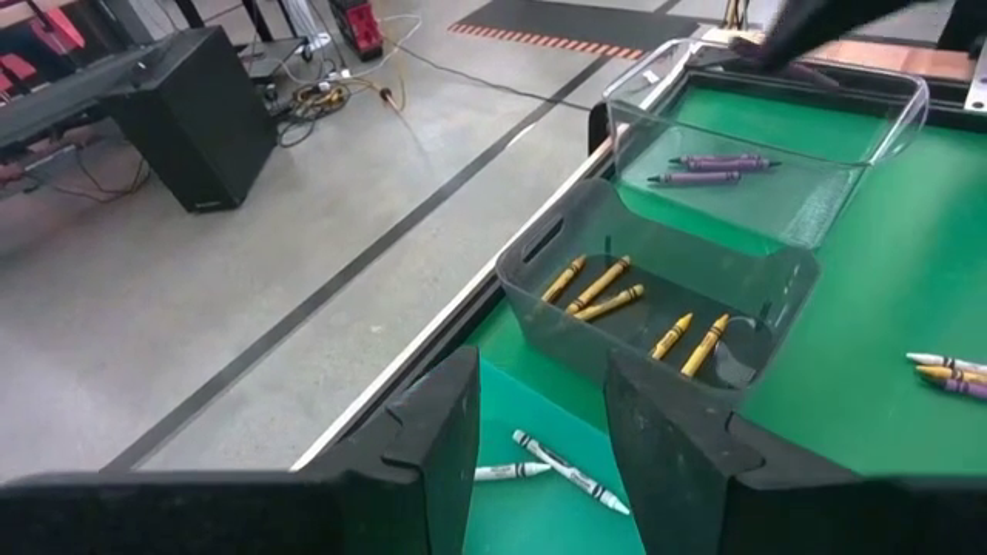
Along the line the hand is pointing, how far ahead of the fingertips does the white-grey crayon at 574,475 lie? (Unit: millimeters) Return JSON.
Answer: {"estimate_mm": 174}
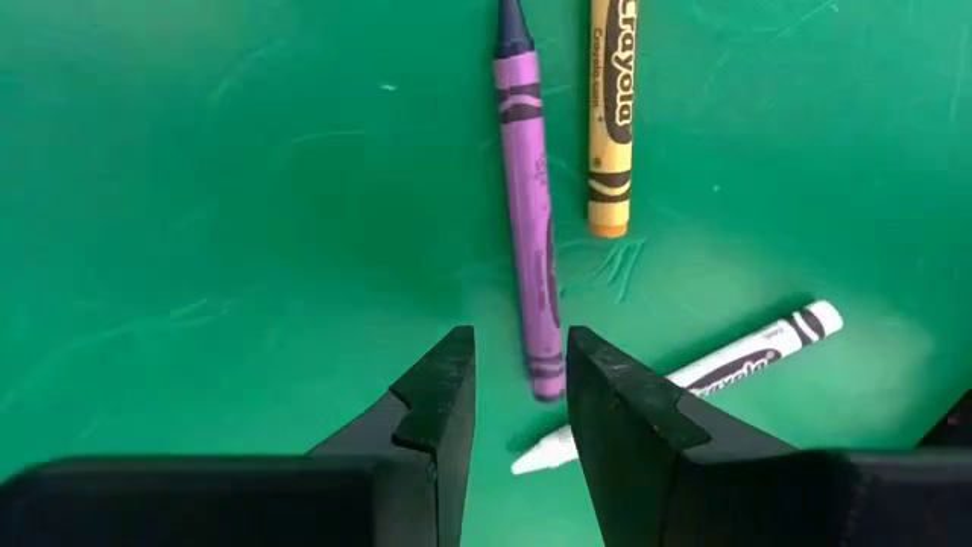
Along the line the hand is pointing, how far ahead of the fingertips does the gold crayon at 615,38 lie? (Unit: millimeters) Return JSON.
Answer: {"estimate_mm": 8}
